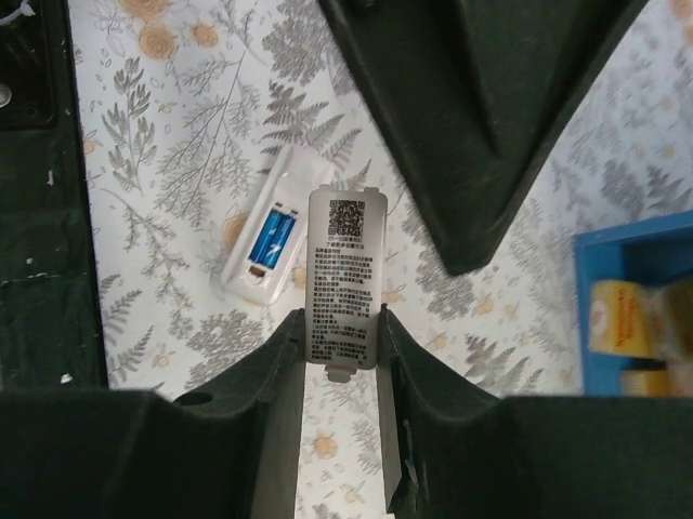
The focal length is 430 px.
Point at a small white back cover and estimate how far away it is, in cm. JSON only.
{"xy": [348, 221], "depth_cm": 12.6}
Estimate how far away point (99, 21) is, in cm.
33.4
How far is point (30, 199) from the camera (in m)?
0.312
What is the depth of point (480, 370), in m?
0.392
